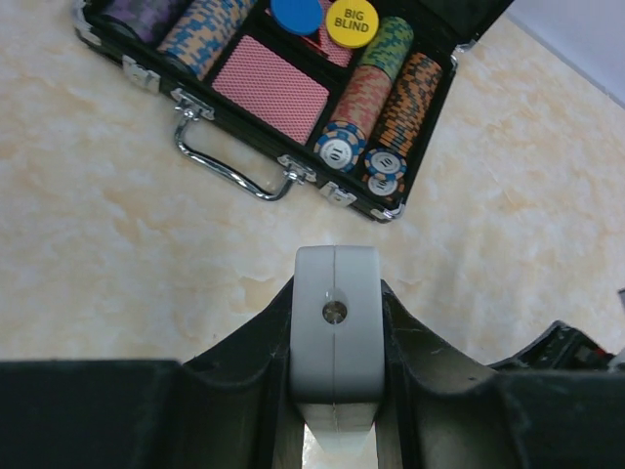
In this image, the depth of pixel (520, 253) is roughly 46.8 cm.
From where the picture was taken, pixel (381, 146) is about 38.9 cm away.
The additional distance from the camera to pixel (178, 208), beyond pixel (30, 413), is 31.2 cm.
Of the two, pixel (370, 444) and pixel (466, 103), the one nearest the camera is pixel (370, 444).
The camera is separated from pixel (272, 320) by 10.3 cm.
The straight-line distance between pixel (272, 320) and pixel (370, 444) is 31.2 cm.
